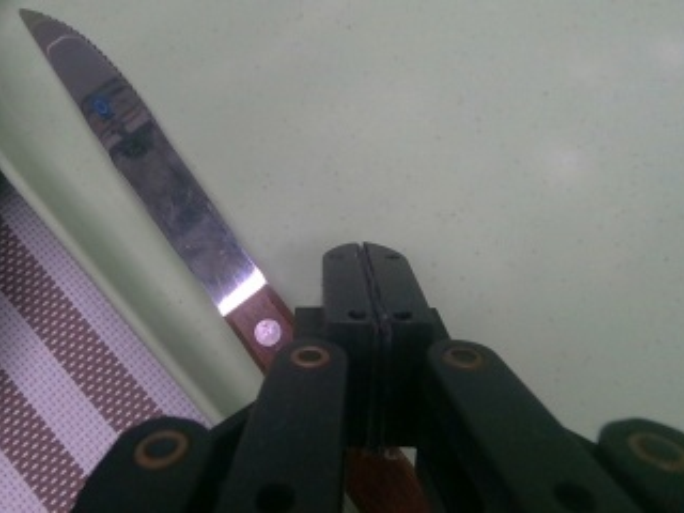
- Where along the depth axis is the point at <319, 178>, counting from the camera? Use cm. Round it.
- It's roughly 12 centimetres from the lens.
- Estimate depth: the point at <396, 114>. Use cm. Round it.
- I'd estimate 12 centimetres.
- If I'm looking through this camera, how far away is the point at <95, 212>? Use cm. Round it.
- Approximately 11 centimetres.
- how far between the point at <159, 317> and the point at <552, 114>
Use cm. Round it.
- About 11 centimetres, straight-line.
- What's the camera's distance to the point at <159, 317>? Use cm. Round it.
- I'd estimate 10 centimetres.
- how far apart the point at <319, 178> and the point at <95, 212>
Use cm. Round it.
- The distance is about 6 centimetres.
